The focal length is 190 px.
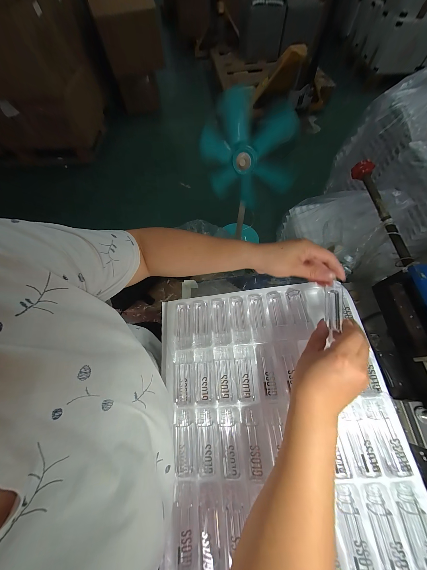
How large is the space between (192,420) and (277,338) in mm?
186

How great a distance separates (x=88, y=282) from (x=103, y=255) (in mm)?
41

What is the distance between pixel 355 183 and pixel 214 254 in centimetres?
121.4

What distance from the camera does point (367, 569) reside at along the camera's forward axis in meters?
0.205

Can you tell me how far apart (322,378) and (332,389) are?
0.52 inches

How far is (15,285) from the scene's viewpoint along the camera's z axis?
159mm

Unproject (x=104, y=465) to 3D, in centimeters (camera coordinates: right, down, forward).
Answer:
(-9.7, 16.1, 16.9)

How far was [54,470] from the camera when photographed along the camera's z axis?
0.150 m

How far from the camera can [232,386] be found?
11.84 inches

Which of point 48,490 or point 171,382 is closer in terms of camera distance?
point 48,490

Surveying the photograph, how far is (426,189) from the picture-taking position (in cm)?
67.5

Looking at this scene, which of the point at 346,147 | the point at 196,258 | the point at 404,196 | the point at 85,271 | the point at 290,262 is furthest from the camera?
the point at 346,147

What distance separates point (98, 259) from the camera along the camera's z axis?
0.237 metres

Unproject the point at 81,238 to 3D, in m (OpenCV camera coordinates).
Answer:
(-0.162, -0.056, 0.233)

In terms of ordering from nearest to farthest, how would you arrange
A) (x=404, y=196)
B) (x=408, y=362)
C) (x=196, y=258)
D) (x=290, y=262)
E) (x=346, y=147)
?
(x=290, y=262), (x=196, y=258), (x=408, y=362), (x=404, y=196), (x=346, y=147)

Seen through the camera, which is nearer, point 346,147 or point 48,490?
point 48,490

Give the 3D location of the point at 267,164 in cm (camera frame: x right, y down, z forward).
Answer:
(21.7, -48.6, 76.7)

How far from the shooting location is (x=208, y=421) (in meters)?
0.289

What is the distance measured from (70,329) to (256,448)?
0.894 ft

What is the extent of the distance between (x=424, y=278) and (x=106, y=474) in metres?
0.482

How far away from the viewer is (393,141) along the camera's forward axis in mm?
827

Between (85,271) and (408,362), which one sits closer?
(85,271)

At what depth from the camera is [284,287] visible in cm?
35.1
